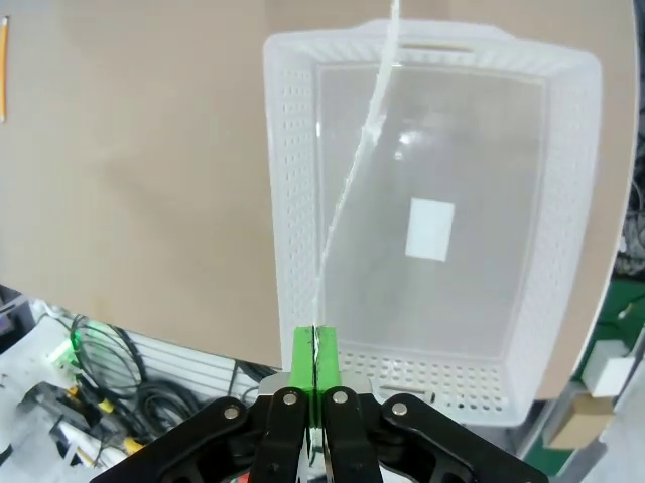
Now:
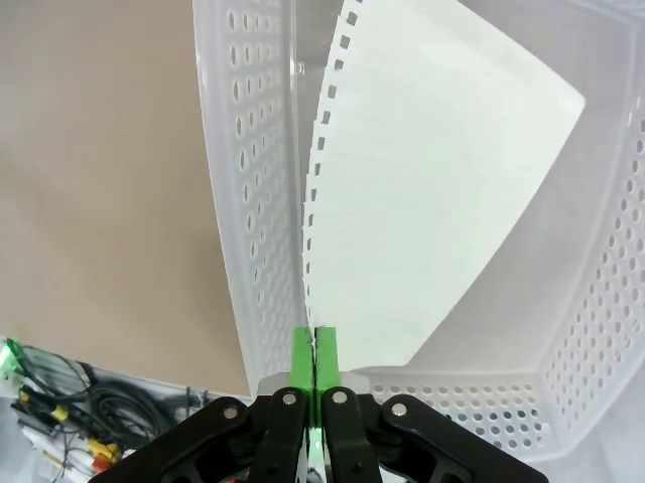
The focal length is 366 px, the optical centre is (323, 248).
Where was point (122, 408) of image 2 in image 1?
[167, 407]
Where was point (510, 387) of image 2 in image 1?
[478, 368]
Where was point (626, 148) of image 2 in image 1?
[544, 174]
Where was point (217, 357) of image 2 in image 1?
[260, 328]
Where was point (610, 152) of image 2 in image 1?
[531, 178]
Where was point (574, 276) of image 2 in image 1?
[519, 273]
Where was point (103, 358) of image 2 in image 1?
[170, 331]
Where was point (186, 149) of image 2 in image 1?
[257, 177]
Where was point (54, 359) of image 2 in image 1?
[111, 357]
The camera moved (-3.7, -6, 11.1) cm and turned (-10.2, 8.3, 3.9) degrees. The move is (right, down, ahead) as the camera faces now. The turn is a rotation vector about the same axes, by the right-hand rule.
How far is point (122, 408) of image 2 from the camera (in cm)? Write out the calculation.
Match in image 1: (167, 407)
Lens distortion: too large to triangulate
Depth ≈ 58.8 cm
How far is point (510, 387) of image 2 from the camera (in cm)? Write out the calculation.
Match in image 1: (478, 368)
Lens distortion: too large to triangulate
Depth ≈ 24.2 cm
